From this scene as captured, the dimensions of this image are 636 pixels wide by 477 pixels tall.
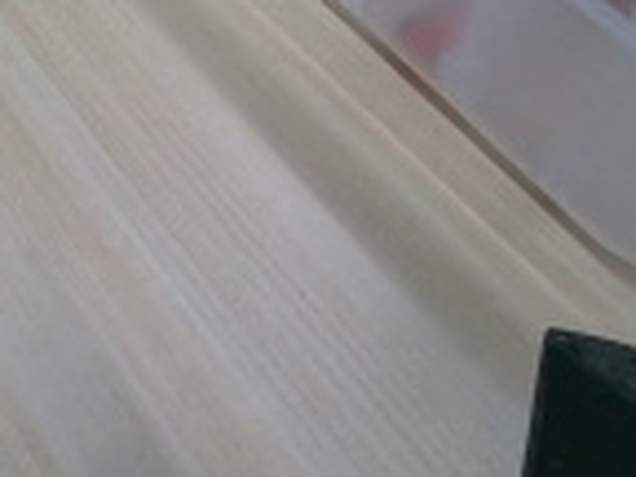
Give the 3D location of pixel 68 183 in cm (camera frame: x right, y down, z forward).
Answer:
(-4.8, -1.1, 18.3)

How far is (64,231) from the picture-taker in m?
0.18

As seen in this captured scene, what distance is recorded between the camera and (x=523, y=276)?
0.583 ft

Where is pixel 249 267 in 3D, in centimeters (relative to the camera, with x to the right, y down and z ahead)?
(-1.3, 0.5, 17.5)

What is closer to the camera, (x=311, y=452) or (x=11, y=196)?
(x=311, y=452)

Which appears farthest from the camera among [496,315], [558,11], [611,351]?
[496,315]

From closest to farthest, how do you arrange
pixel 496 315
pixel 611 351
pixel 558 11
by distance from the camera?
pixel 611 351, pixel 558 11, pixel 496 315

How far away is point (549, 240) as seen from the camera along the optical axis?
18.2 cm

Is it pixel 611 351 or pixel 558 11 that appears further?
pixel 558 11

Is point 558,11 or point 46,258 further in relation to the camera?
point 46,258

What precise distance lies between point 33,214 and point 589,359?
11.6cm

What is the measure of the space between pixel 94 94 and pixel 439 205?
0.07 metres

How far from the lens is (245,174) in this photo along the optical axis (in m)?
0.19

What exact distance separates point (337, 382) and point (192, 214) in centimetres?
4.3

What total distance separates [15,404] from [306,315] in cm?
5.3

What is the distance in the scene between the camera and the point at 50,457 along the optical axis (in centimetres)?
15.3

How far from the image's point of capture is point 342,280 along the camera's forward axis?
175mm

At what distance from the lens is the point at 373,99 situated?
0.649ft

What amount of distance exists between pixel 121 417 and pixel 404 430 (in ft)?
0.15

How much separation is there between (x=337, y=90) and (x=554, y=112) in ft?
0.16

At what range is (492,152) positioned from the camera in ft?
0.63

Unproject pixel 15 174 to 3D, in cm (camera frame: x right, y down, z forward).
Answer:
(-5.9, -1.3, 18.4)

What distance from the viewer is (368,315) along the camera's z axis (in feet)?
0.56
